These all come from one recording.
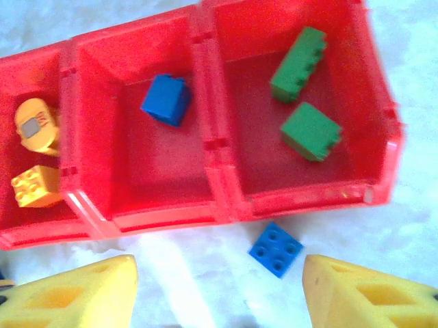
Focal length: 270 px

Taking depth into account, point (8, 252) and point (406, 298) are 381 mm apart.
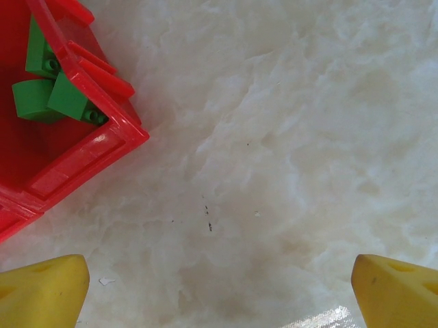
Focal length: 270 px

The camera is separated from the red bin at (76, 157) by 206 mm.
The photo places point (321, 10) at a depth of 204 mm.
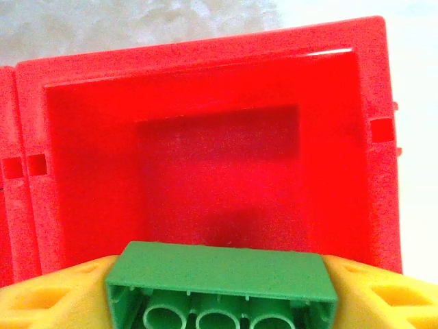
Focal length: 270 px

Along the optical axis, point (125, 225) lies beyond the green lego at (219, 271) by 65 mm.
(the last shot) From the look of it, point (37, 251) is 91 mm from the camera.
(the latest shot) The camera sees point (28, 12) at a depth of 170 mm.
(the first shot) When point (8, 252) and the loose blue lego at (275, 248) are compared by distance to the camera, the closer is the loose blue lego at (275, 248).
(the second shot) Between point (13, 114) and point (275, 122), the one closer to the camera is point (275, 122).
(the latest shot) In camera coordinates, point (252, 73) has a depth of 92 mm.
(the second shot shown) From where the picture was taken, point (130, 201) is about 240 mm away.
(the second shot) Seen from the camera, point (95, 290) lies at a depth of 246 mm.
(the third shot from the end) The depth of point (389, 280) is 71 mm.
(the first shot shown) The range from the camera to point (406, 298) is 65 mm.
